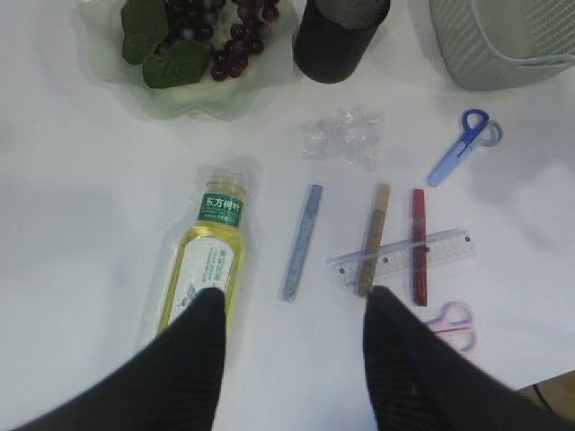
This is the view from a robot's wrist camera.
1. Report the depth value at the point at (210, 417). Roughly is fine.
approximately 10 centimetres
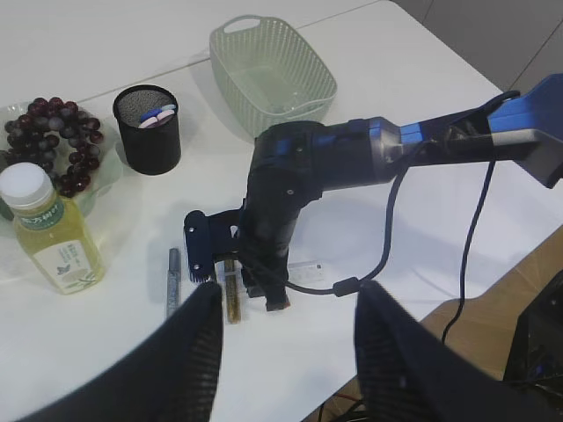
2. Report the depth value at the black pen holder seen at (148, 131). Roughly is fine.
approximately 56 centimetres
